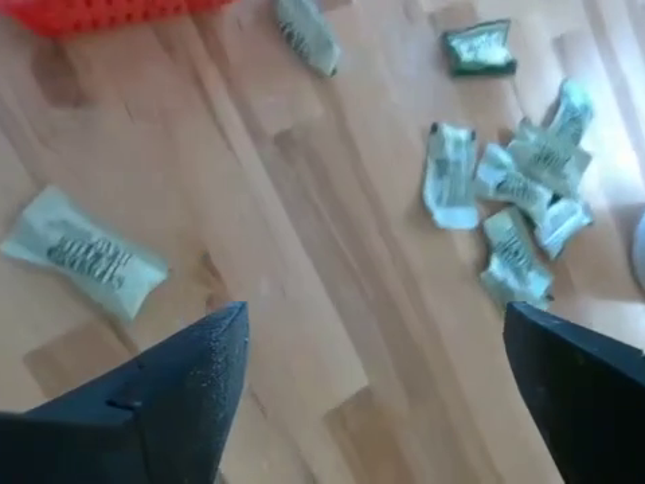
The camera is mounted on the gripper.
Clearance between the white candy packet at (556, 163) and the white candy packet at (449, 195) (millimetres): 26
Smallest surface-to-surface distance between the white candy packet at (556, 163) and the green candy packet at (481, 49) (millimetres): 30
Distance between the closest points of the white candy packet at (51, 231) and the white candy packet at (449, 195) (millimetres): 145
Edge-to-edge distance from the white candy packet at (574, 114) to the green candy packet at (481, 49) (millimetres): 44
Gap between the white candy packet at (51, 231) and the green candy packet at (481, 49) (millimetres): 196
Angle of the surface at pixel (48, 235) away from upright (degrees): 83
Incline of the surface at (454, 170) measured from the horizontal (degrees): 4
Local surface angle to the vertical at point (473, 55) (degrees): 87
